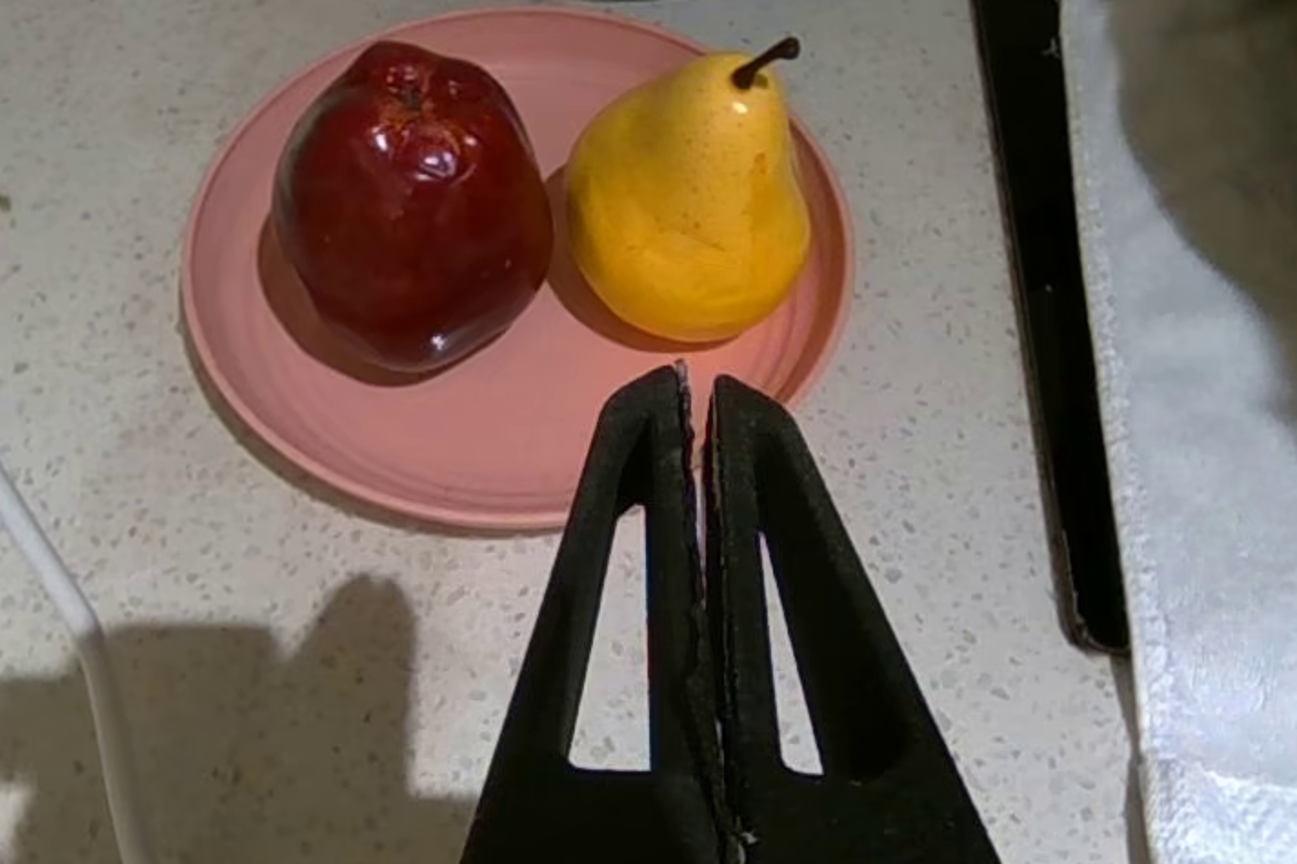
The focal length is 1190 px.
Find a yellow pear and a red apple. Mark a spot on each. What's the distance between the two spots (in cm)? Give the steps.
Yellow pear: pixel (681, 173), depth ≈ 30.4 cm
Red apple: pixel (413, 231), depth ≈ 29.6 cm
Difference in the image plane ≈ 6.9 cm
Depth difference = 30.4 − 29.6 = 0.8 cm
Total distance = √(difference in the image plane² + depth difference²) = √(6.9² + 0.8²) = 6.9 cm
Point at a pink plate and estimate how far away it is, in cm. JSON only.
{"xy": [455, 446], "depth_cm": 34.4}
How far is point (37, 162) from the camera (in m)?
0.404
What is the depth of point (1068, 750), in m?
0.304
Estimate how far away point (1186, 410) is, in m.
0.347
